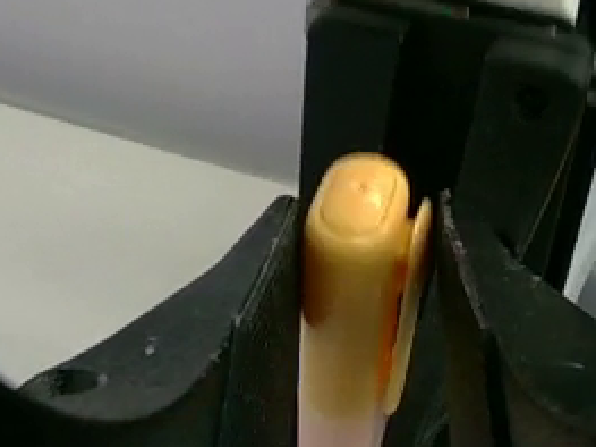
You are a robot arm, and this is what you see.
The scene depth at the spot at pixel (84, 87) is 893 mm.
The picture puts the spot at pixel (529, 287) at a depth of 101 mm.
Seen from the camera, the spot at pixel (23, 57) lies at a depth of 884 mm.
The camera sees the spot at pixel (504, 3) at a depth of 196 mm.
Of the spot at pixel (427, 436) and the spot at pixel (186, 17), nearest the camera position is the spot at pixel (427, 436).
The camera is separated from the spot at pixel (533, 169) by 184 mm.
